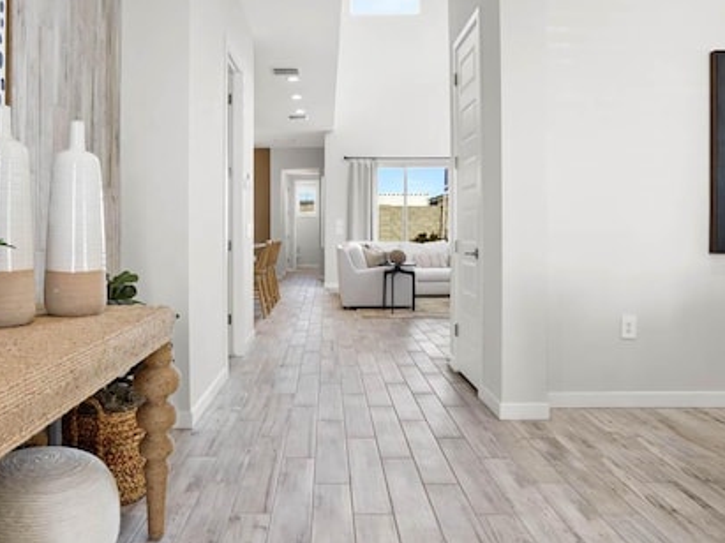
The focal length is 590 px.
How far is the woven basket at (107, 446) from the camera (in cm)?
198.0
